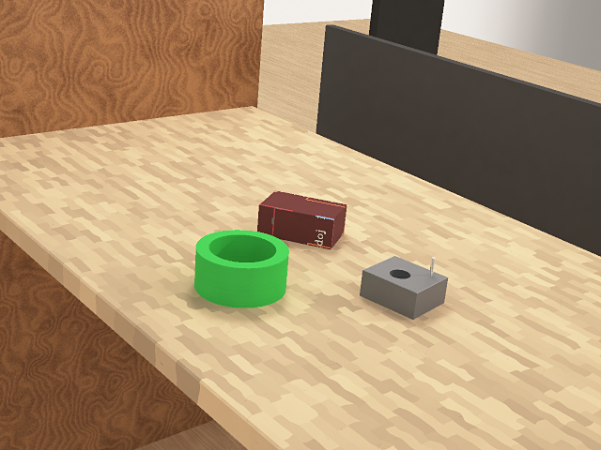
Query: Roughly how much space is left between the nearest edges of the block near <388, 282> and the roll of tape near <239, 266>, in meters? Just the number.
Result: 0.084
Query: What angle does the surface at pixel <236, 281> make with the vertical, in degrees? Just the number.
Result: 0
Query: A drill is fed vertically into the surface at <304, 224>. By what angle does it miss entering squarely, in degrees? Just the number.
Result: 90
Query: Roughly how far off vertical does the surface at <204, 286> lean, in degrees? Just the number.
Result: 0
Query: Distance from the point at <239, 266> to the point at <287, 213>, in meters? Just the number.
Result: 0.196
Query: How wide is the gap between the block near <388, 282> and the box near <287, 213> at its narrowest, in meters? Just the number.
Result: 0.103
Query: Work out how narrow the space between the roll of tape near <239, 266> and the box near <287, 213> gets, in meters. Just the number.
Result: 0.097
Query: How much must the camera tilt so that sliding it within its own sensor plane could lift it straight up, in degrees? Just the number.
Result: 22
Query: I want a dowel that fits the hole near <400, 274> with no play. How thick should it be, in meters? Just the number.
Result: 0.024
